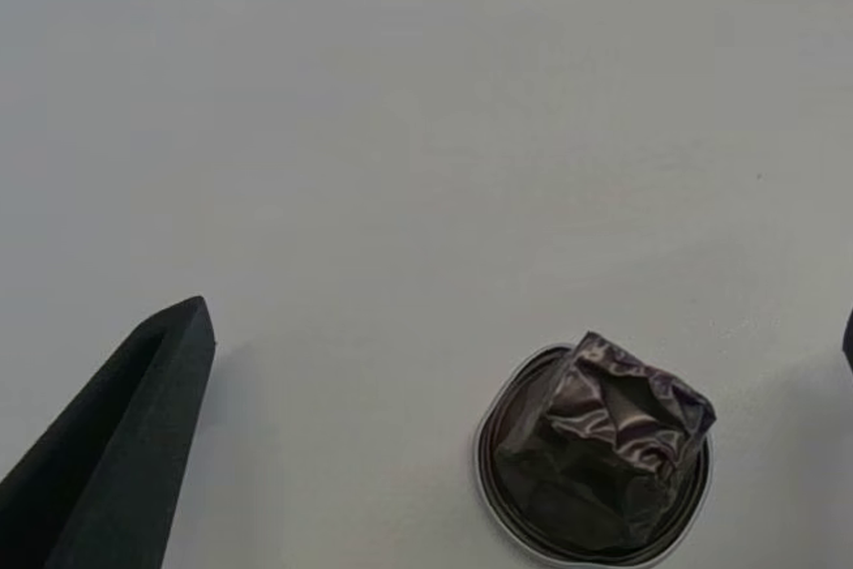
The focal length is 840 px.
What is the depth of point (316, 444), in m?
0.131
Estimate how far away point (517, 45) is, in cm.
15.7
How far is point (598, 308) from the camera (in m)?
0.139
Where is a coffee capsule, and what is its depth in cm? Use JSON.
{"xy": [596, 452], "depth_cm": 10.6}
